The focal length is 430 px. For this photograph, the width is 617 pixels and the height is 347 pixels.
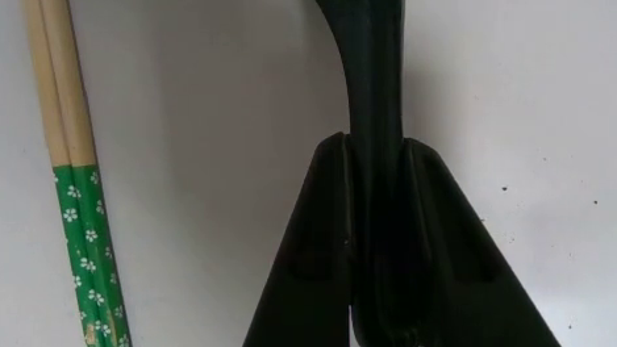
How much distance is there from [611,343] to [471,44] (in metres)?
0.141

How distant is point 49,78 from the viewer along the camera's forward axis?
16.5 centimetres

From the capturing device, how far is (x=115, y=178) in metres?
0.176

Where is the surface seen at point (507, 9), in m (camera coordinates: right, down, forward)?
(0.075, -0.062, 0.154)

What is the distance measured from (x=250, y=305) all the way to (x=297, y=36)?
0.356 feet

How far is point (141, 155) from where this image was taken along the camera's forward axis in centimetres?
17.5

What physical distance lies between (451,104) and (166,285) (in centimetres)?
13.4

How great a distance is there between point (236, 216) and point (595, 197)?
146mm

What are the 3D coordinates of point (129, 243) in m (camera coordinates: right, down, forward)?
(-0.070, 0.028, 0.178)

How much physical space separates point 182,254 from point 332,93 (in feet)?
0.288

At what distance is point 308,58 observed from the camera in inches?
6.35

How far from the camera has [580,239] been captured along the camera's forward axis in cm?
17.0

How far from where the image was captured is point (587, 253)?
170 millimetres

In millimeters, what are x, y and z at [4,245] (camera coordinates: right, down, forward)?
(-116, 27, 175)

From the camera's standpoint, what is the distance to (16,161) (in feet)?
0.568

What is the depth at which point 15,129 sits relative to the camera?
173mm

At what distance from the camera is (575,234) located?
0.169m

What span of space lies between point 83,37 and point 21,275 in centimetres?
9.5
